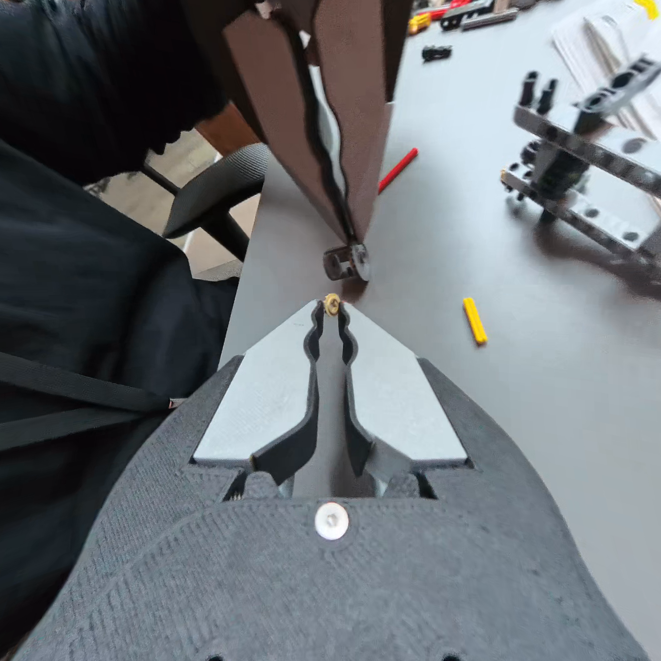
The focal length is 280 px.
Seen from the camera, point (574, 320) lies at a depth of 11.4 centimetres.
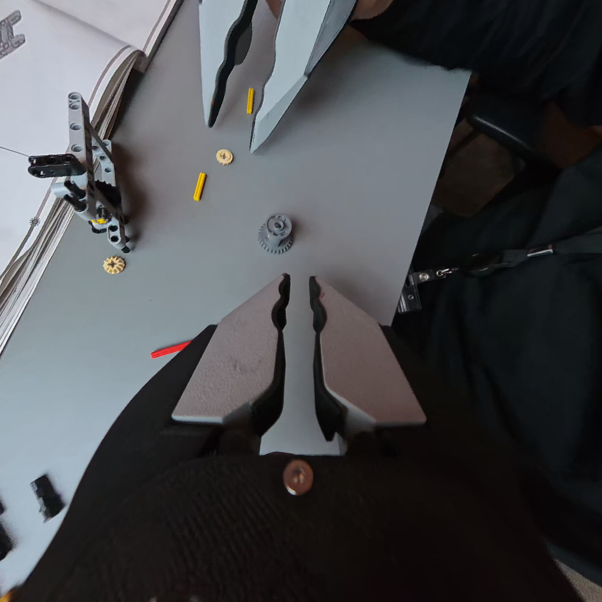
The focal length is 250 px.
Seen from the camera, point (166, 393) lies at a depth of 7.0 centimetres.
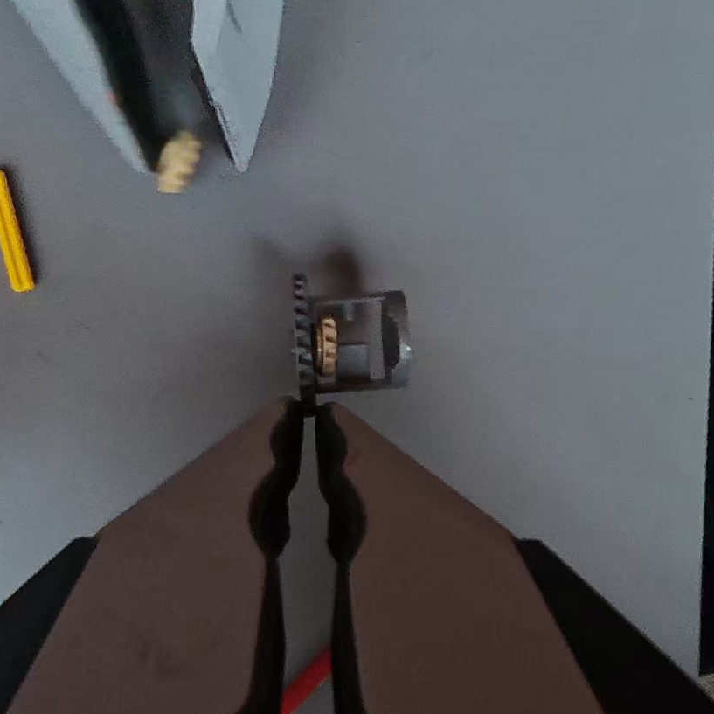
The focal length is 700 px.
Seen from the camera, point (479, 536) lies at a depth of 9.4 centimetres.
